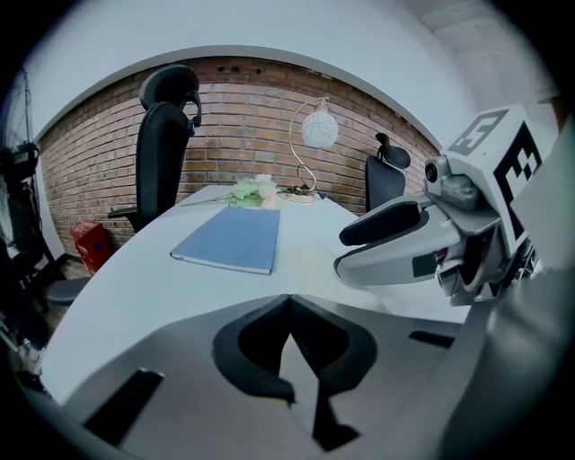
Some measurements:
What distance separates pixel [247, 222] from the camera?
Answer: Approximately 26.9 centimetres
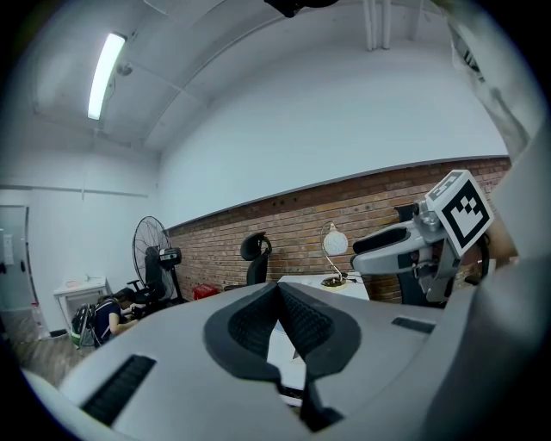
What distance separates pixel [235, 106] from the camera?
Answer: Approximately 115.7 centimetres
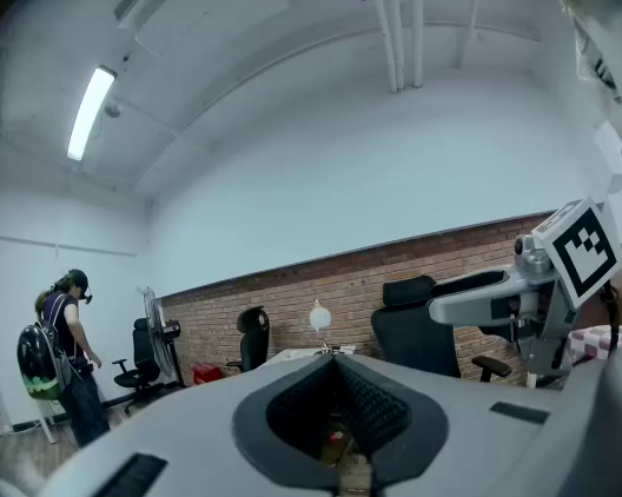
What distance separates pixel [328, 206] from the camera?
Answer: Approximately 127.0 centimetres
